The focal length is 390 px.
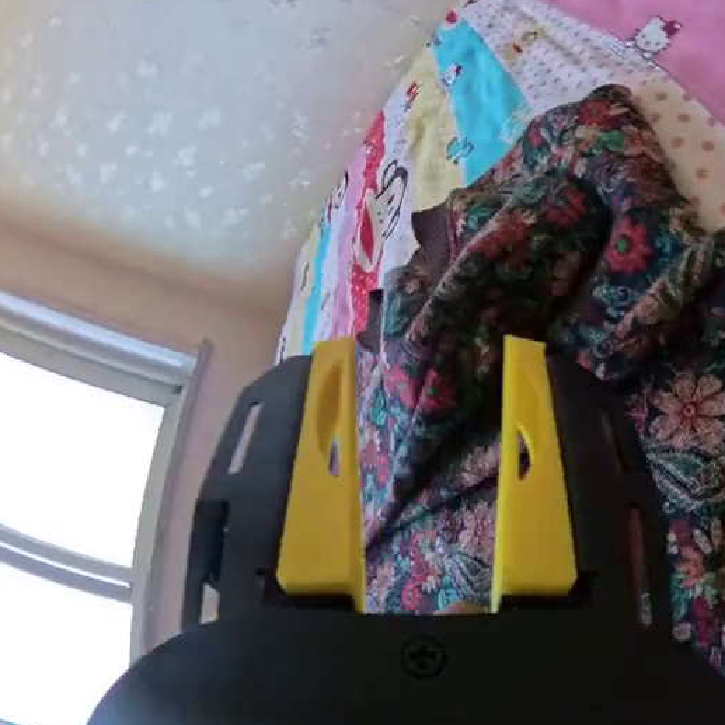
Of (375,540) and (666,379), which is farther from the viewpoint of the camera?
(375,540)

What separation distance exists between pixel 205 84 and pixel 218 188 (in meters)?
0.340

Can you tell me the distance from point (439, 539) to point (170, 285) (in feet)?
5.248

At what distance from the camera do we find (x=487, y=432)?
0.706 feet

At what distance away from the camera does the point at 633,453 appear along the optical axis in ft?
0.233

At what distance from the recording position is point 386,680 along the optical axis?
0.043 metres

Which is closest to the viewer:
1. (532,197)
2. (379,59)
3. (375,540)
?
(532,197)

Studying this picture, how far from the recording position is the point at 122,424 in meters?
1.429

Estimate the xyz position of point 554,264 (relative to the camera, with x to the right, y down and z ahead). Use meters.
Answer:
(0.099, -0.051, 0.184)

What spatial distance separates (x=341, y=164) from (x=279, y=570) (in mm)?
1150

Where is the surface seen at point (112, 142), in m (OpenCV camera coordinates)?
(-0.810, -0.671, 1.000)

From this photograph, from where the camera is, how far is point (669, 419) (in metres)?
0.127

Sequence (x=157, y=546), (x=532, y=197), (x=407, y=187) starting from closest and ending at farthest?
1. (x=532, y=197)
2. (x=407, y=187)
3. (x=157, y=546)

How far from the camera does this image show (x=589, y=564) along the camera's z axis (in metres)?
0.056

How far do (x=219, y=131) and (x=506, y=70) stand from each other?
89.8 cm

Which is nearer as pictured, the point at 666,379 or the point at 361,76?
the point at 666,379

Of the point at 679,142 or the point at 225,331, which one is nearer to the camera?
the point at 679,142

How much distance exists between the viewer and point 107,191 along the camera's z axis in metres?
1.157

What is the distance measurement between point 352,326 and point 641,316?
499 millimetres

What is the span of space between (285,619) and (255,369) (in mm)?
1525

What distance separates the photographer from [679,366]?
0.126 meters

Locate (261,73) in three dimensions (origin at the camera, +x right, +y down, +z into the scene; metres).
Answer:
(-0.283, -0.724, 0.833)

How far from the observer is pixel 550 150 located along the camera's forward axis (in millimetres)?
230
